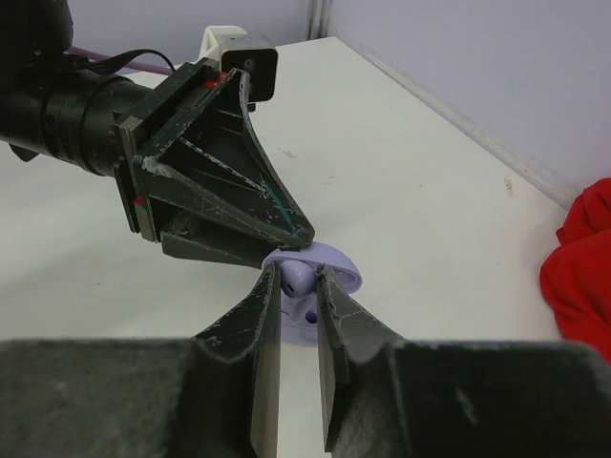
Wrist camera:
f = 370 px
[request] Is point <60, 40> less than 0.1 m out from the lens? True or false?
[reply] false
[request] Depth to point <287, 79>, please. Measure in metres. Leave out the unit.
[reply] 0.592
